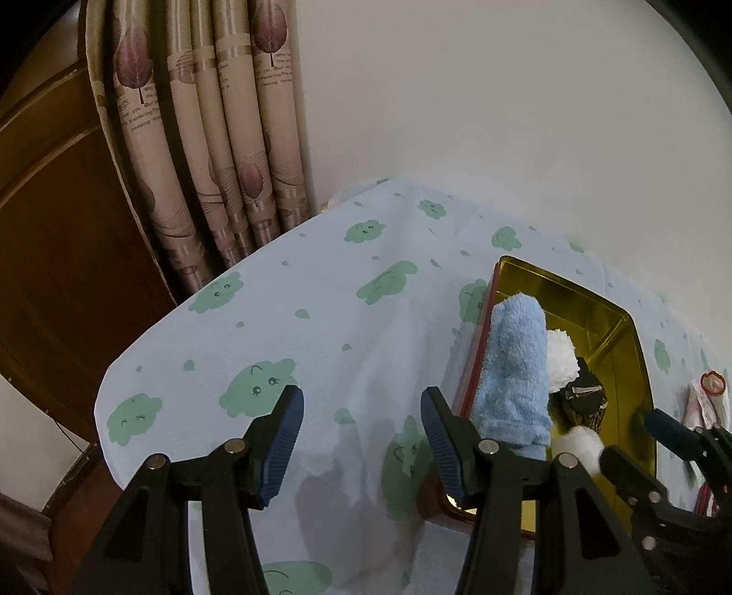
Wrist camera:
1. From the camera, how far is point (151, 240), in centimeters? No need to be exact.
44 cm
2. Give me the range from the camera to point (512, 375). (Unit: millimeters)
154 mm
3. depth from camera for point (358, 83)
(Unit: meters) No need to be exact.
0.40 m
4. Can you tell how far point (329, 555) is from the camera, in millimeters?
119 mm
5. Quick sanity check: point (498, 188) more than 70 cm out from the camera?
no
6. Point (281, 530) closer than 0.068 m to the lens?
no
